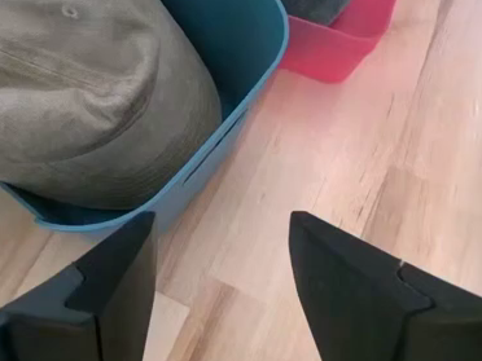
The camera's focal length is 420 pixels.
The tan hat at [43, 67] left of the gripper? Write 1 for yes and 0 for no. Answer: 1
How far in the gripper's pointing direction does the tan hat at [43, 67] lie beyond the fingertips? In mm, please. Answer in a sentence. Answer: In the gripper's forward direction, the gap from the tips to the tan hat at [43, 67] measures 124 millimeters.
